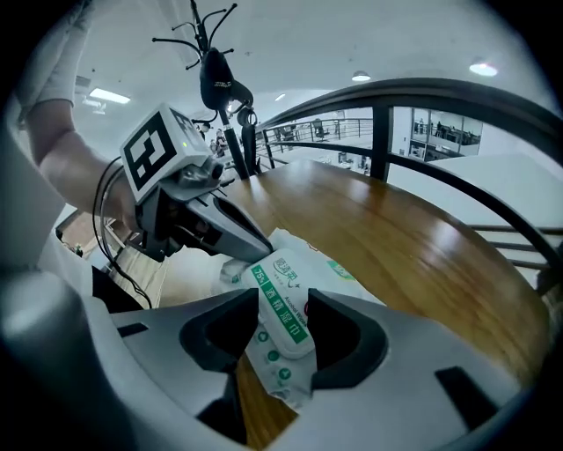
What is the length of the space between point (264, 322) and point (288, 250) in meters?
0.077

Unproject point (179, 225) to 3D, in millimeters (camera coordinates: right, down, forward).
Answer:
(-101, 1, 109)

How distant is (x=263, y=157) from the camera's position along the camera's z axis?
5.532 feet

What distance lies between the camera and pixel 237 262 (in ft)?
0.522

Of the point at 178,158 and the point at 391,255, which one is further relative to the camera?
the point at 391,255

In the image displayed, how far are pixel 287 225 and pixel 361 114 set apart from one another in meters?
6.341

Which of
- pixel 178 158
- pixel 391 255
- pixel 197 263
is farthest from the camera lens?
pixel 197 263

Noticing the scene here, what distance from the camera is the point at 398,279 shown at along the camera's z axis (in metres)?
0.131

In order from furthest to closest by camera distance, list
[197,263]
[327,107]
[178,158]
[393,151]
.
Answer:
1. [327,107]
2. [393,151]
3. [197,263]
4. [178,158]

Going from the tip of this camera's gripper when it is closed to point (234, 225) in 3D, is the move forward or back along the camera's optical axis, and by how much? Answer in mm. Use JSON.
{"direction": "forward", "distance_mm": 26}

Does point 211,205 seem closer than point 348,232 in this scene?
Yes

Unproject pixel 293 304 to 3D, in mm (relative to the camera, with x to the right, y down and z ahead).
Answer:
(8, 65, 100)

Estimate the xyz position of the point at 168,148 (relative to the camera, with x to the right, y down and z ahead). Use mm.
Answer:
(-91, -61, 77)

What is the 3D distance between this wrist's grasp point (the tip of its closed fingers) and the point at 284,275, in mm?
18

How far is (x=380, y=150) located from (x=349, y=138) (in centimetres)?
545.0

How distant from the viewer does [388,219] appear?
211 millimetres

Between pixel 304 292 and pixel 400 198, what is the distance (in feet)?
1.028

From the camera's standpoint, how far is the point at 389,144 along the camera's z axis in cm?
31.6

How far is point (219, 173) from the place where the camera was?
5.87 inches

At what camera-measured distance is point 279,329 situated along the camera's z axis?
0.281ft

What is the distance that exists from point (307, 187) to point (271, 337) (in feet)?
1.187

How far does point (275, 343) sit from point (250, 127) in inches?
50.59

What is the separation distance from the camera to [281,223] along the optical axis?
0.270 m

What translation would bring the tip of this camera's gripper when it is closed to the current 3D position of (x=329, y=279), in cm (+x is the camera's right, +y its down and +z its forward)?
(4.9, -0.3, 0.8)

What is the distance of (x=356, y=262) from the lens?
0.551ft

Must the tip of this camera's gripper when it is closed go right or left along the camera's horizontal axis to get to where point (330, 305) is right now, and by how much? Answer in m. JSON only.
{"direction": "right", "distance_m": 0.035}

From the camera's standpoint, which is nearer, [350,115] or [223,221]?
[223,221]
